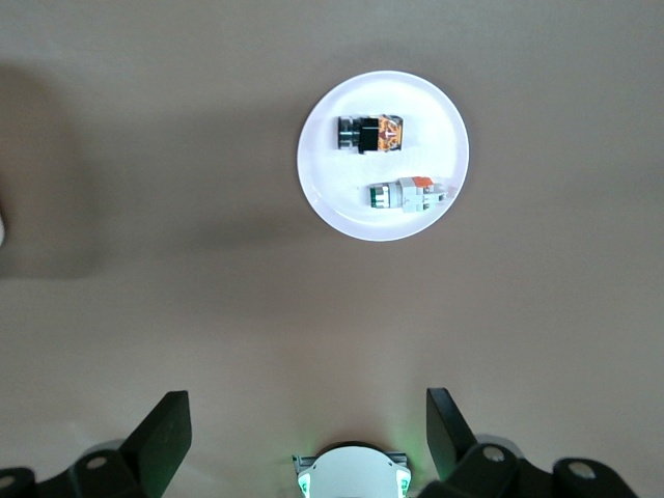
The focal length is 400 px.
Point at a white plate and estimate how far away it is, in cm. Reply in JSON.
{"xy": [337, 176], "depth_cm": 45.6}
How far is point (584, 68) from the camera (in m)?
0.41
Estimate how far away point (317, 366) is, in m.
0.58
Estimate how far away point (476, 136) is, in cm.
43.7
